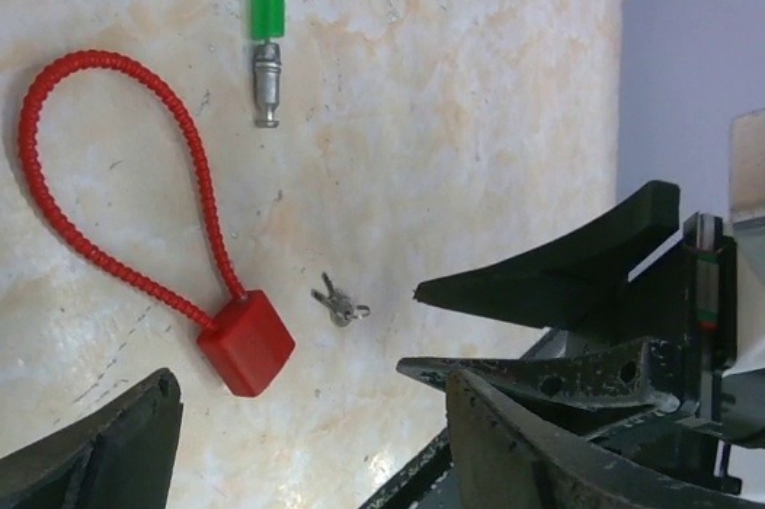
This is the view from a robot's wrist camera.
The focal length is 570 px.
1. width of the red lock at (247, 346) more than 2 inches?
nope
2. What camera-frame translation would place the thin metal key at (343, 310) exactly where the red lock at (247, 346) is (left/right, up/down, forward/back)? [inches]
left: 1.6 inches, down: 0.6 inches and back: 2.9 inches
